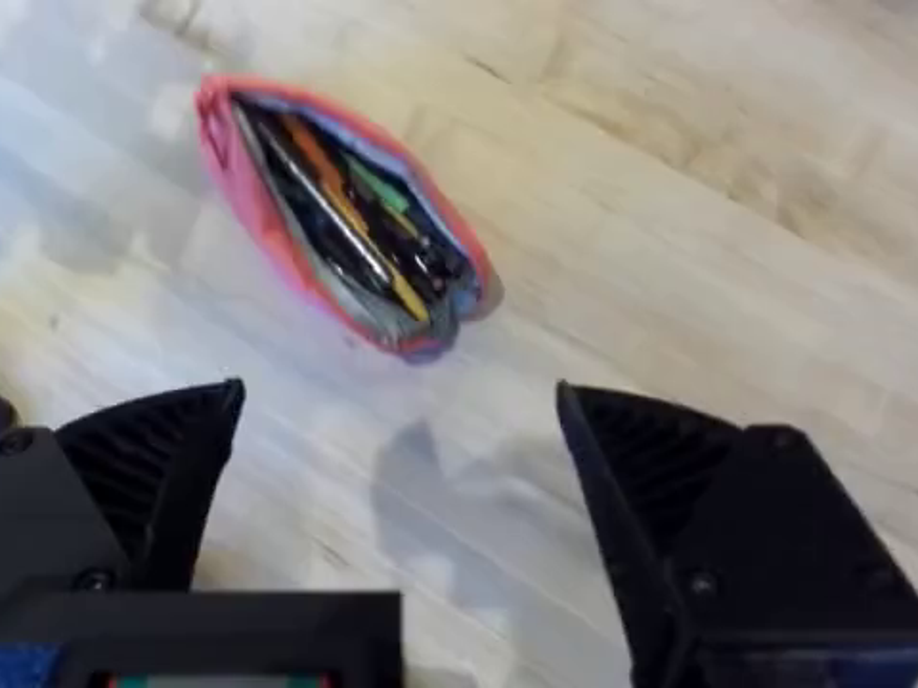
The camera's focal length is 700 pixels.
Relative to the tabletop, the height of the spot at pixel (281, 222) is three inches.
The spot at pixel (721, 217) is zero inches above the tabletop.
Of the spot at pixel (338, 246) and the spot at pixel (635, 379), the spot at pixel (635, 379) is lower.
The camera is eighteen inches above the tabletop.
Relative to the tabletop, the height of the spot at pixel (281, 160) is two inches.
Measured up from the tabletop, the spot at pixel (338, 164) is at two inches.
